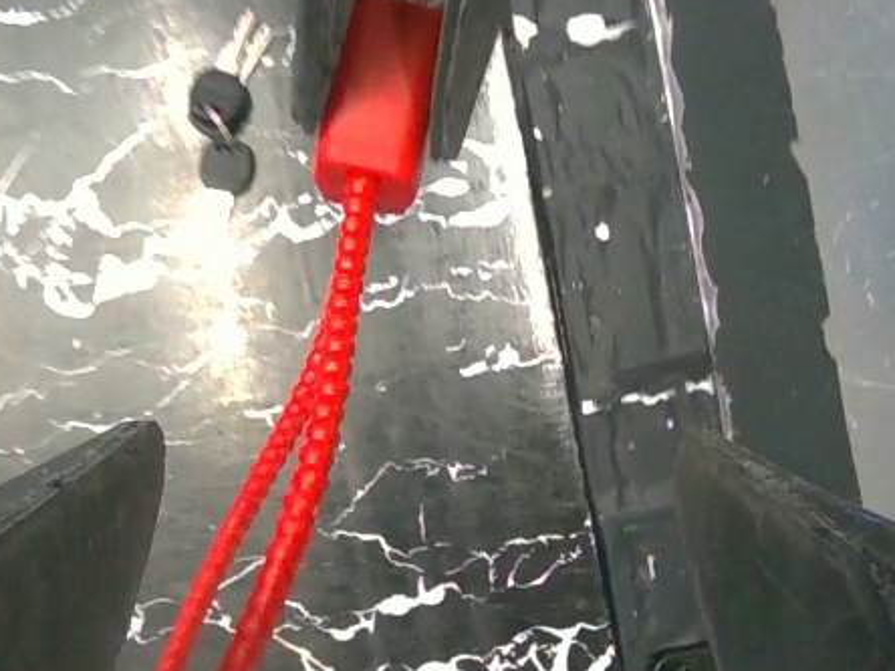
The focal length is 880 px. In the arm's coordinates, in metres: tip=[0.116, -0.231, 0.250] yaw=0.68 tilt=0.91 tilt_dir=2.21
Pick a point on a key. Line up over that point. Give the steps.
Key: pixel (220, 101)
Going straight down, the gripper lands at: (388, 399)
Gap right in the picture ≈ -0.072 m
Gap up in the picture ≈ 0.125 m
Picture right, in the arm's axes = (cos(yaw), sin(yaw)) = (cos(0.68), sin(0.68)) = (0.778, 0.629)
Picture up, in the arm's axes = (-sin(yaw), cos(yaw)) = (-0.629, 0.778)
Move = gap right × picture right + gap up × picture up = -0.072 × (0.778, 0.629) + 0.125 × (-0.629, 0.778) = (-0.135, 0.052) m
New position = tip + move = (0.116, -0.231) + (-0.135, 0.052) = (-0.019, -0.179) m
Length of the move = √((-0.135)² + 0.052²) = 0.145 m
Lined up before the move (within 0.02 m)? 0.145 ≥ 0.02, so no
